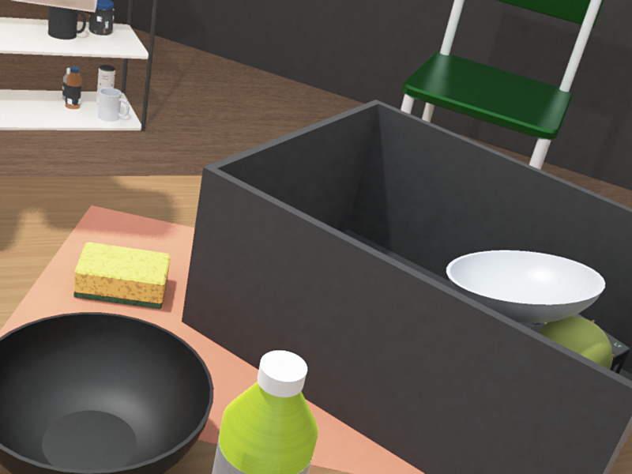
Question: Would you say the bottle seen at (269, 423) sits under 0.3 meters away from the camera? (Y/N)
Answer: N

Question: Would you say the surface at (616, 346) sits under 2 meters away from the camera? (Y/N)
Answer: Y

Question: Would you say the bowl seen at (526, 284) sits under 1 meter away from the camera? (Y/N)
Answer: Y

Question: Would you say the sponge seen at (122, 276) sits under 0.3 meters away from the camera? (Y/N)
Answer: N

